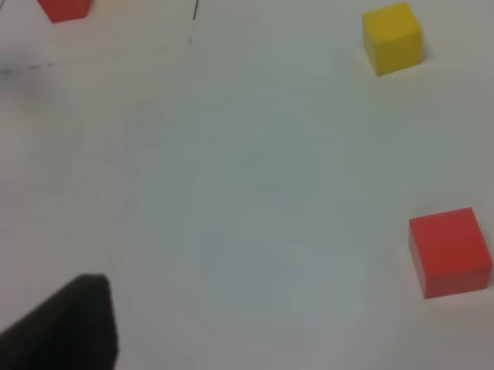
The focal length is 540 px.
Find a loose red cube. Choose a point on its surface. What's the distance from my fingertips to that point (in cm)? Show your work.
Where the fingertips would meet: at (296, 292), depth ≈ 12.0 cm
Loose red cube: at (451, 250), depth ≈ 30.9 cm
Ahead = object depth − fingertip depth = 30.9 − 12.0 = 18.9 cm
Right of the fingertips ≈ 9.2 cm
Down from the fingertips ≈ 2.3 cm
Straight-line distance = √(ahead² + right² + down²) = √(18.9² + 9.2² + 2.3²) = 21.1 cm
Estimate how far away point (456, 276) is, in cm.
30.6
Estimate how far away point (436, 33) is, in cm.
45.8
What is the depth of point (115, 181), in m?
0.417
